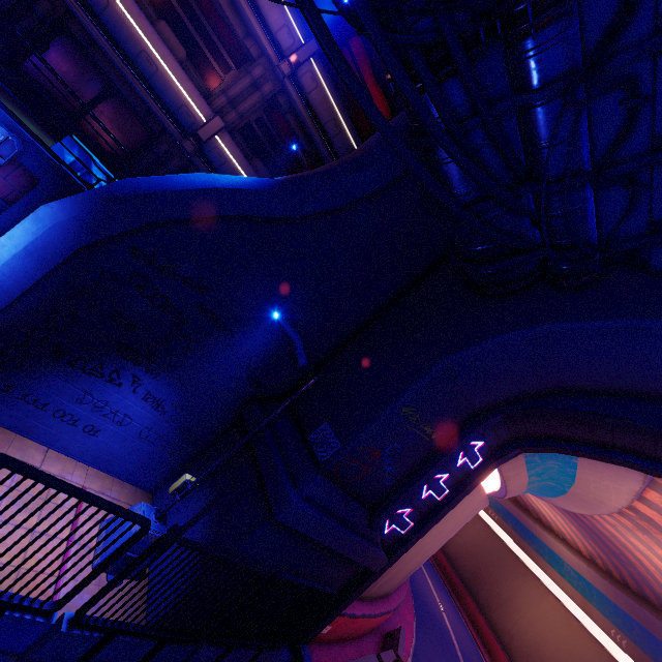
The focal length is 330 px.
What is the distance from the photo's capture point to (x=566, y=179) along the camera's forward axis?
482 centimetres

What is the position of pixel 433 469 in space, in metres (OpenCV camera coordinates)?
(2.73, 3.67, 8.79)

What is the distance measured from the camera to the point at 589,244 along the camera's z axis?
21.1 feet

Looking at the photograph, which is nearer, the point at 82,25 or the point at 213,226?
the point at 213,226

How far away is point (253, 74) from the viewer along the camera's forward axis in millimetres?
12648

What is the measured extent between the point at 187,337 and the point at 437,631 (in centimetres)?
2641

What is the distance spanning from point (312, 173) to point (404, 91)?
352 centimetres

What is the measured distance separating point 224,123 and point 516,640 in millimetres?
42784

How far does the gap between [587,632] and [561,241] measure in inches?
1348

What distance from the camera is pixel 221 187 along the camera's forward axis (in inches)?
266

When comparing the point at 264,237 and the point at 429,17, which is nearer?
the point at 429,17

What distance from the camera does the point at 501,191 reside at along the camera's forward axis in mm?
5785

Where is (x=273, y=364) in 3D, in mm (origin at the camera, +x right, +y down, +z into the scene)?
(-1612, 944, 9297)

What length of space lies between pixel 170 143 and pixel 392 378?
12.0 metres

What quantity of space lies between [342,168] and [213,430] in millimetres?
7734

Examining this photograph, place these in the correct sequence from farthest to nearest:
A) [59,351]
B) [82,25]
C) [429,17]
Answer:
[82,25] > [59,351] > [429,17]

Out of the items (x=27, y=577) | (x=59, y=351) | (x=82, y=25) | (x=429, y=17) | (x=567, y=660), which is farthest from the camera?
(x=567, y=660)

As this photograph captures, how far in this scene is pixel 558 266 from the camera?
6973mm

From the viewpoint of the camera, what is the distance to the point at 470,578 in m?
35.8

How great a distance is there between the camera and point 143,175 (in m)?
12.7

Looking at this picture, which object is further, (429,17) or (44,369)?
(44,369)

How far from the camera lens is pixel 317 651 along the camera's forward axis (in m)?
10.5

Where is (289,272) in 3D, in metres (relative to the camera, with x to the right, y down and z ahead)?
(-1.06, -1.48, 8.41)
